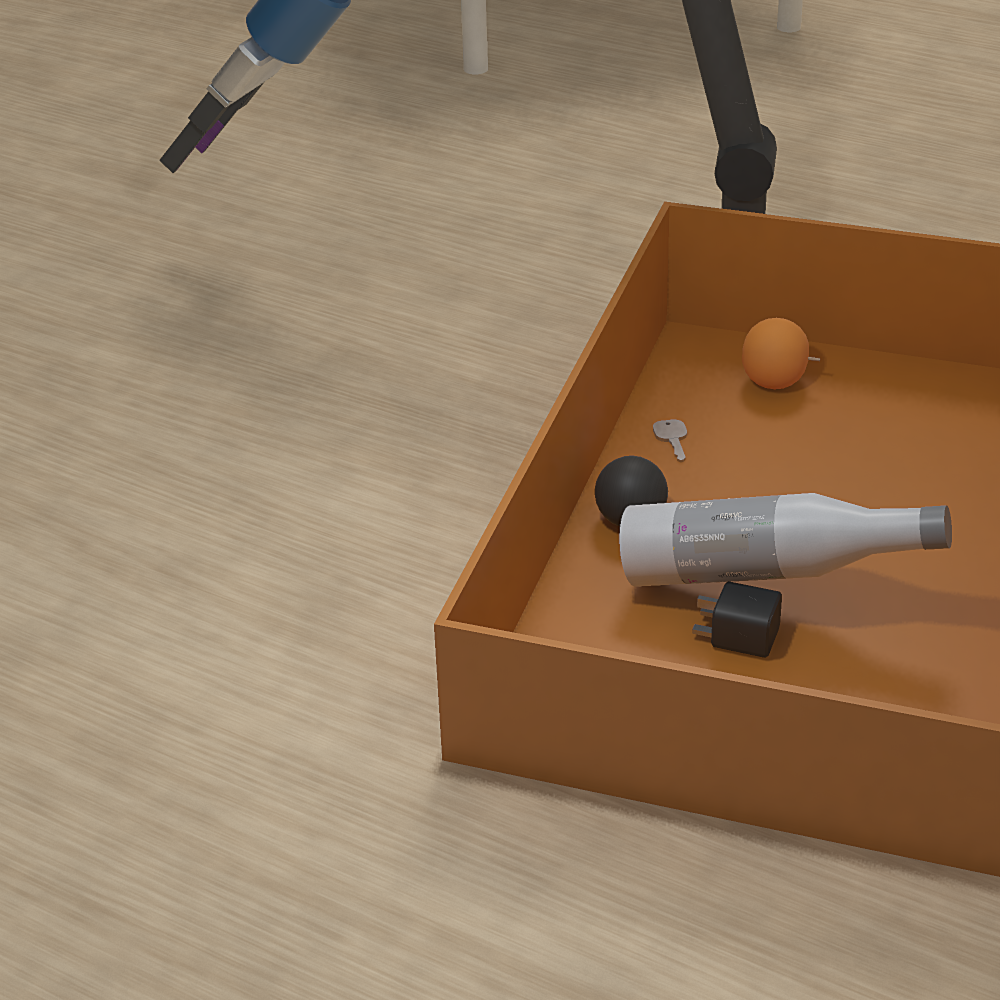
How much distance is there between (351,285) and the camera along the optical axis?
186.0 centimetres

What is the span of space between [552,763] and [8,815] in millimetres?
362

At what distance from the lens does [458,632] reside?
4.146ft

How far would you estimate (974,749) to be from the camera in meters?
1.185

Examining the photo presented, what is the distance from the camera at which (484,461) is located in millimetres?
1621

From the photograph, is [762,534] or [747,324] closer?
[762,534]

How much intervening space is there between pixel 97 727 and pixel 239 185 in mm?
818

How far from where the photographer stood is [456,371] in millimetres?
1733

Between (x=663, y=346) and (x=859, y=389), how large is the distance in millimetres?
180

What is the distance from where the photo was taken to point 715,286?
1750mm

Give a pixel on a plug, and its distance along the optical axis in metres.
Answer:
(742,618), 1.392 metres

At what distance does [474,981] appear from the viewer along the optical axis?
1182mm

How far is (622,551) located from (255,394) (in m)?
0.432

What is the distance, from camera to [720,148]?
5.744ft

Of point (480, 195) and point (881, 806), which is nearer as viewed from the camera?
point (881, 806)

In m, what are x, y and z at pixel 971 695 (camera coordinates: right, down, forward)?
(0.328, 0.136, 1.370)

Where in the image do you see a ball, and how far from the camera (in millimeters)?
[629, 486], 1500 millimeters

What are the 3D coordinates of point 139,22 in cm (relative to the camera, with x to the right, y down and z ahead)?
(-43.7, -57.8, 238.9)

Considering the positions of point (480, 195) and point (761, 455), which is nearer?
point (761, 455)
